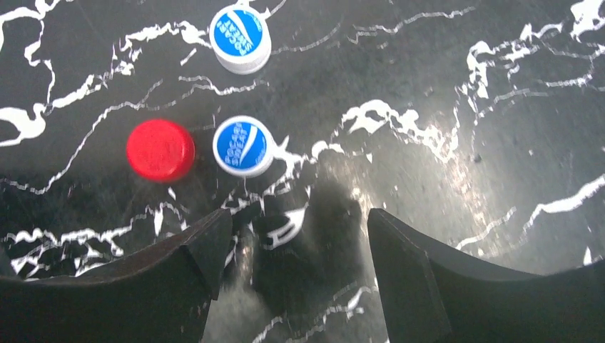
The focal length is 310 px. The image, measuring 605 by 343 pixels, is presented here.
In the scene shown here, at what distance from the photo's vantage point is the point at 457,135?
17.3cm

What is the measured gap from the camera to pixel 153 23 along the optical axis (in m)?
0.17

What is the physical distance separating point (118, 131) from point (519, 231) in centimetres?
22.9

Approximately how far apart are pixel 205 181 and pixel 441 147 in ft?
0.43

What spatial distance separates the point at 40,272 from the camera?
16.2cm

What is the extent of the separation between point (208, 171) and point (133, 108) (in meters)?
0.05

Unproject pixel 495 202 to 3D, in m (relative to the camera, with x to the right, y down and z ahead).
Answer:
(0.109, 0.016, 0.174)

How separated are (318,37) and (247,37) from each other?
4.0 centimetres

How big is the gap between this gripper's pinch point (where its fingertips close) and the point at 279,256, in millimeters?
33

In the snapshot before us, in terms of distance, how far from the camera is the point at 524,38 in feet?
0.57

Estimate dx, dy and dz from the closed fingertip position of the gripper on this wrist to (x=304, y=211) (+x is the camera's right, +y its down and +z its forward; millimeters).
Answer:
(3, 1, 20)

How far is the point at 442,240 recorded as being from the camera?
0.17 m

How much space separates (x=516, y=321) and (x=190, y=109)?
0.16 m

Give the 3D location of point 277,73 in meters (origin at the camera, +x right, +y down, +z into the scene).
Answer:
(-0.014, -0.055, 0.168)

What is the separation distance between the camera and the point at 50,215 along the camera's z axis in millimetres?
163

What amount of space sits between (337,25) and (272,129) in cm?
6.8

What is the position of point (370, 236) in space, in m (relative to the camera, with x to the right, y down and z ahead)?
(0.031, 0.029, 0.142)

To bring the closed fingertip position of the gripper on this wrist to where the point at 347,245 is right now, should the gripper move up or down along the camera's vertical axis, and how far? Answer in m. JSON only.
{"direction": "down", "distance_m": 0.020}

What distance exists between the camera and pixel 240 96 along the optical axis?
0.549 ft

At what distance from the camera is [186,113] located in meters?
0.17

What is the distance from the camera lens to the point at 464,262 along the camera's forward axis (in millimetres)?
79

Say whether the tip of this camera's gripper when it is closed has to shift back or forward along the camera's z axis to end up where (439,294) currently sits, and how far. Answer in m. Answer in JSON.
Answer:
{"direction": "back", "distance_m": 0.077}
